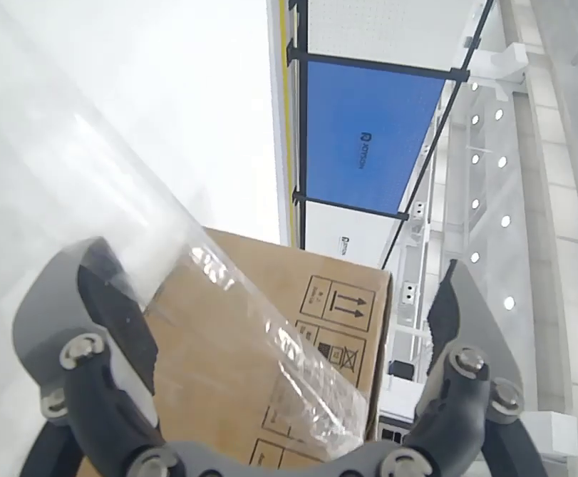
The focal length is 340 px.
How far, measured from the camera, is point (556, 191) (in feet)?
17.220

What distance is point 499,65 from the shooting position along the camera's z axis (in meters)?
5.868

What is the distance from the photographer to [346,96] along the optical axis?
247.2 cm

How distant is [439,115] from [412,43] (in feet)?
1.862

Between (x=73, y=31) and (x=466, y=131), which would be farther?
(x=466, y=131)

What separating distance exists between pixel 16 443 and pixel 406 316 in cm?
679.4

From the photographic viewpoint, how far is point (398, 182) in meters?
2.984

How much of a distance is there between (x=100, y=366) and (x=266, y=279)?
0.181m

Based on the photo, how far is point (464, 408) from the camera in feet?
0.233

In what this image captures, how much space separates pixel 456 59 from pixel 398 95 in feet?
1.342

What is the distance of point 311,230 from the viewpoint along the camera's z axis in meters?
3.881

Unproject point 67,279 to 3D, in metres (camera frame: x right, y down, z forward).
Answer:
(-0.058, 0.011, 0.086)

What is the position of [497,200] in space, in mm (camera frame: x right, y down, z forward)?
(3857, -700, 6333)

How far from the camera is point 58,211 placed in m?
0.156

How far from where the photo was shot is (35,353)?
0.076 meters

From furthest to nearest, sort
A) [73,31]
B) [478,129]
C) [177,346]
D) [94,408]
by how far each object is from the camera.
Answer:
[478,129] → [177,346] → [73,31] → [94,408]

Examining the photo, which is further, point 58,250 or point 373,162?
point 373,162

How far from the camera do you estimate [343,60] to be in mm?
2272

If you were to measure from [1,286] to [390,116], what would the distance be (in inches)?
105.44

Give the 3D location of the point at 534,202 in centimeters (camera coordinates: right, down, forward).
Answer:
(414.8, -60.4, 574.0)

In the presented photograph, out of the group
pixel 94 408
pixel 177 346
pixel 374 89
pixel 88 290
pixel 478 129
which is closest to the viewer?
pixel 94 408

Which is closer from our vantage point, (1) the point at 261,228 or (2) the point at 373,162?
(1) the point at 261,228

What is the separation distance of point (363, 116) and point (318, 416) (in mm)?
2649
